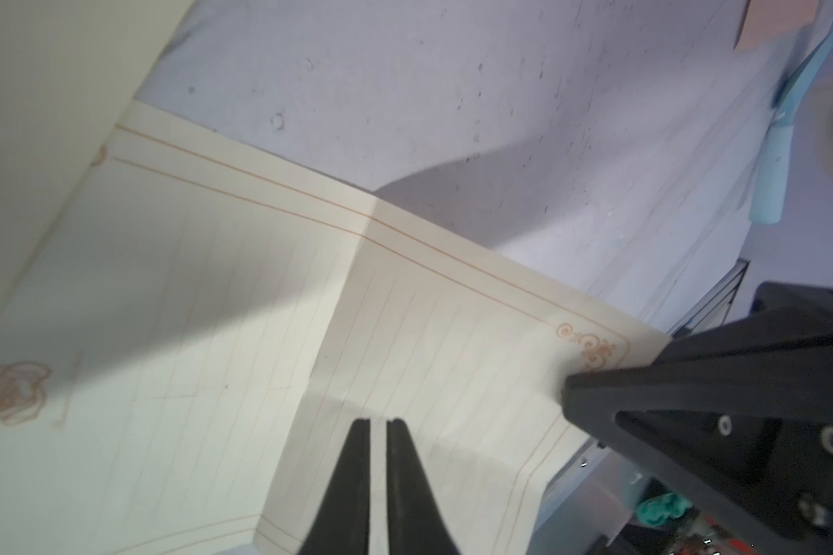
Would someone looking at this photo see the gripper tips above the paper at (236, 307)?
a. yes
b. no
b

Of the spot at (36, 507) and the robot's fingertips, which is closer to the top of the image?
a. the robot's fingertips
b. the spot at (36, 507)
a

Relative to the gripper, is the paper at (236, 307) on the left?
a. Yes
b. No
a

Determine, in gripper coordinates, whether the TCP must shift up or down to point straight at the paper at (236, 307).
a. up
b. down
a

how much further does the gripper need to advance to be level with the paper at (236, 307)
2.6cm

